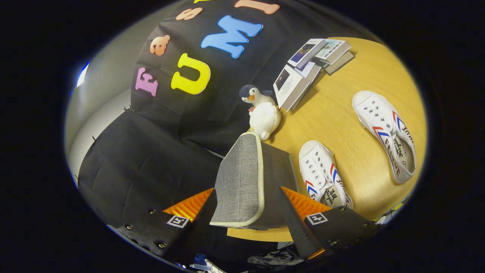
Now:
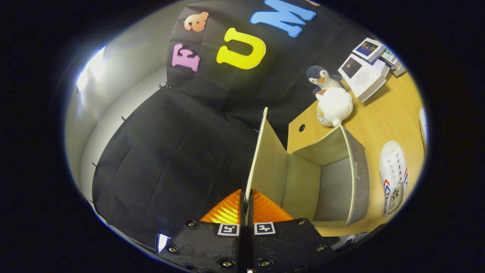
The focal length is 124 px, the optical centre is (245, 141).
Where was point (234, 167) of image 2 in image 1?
[189, 185]
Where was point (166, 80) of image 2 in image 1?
[130, 103]
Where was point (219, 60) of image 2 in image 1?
[173, 86]
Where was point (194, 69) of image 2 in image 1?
[153, 94]
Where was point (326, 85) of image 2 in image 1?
[257, 102]
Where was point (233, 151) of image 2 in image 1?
[188, 171]
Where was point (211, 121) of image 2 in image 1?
[168, 143]
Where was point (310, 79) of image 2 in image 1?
[242, 98]
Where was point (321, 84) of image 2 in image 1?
[252, 102]
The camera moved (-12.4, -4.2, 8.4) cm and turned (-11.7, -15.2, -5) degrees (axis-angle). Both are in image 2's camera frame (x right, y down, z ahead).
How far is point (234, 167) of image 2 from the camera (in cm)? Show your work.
Match in image 1: (189, 185)
Lens distortion: too large to triangulate
Depth ≈ 86.9 cm
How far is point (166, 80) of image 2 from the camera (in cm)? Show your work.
Match in image 1: (130, 103)
Lens distortion: too large to triangulate
Depth ≈ 98.3 cm
